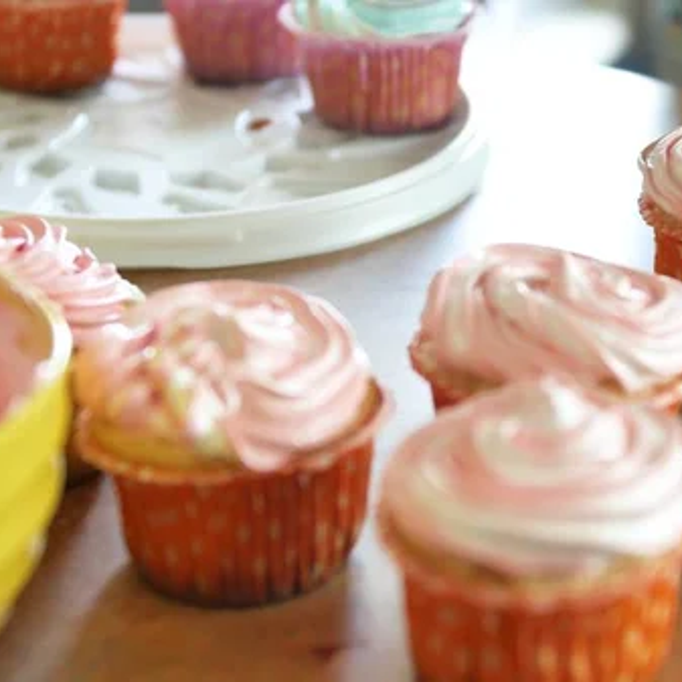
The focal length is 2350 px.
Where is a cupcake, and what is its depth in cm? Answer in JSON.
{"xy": [231, 440], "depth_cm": 52.7}
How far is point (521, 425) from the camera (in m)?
0.509
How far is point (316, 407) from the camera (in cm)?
53.6
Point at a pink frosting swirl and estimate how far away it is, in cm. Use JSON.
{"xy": [547, 480], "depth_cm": 49.3}
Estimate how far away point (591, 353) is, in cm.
55.7
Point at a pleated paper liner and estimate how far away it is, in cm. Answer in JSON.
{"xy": [239, 521], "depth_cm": 54.2}
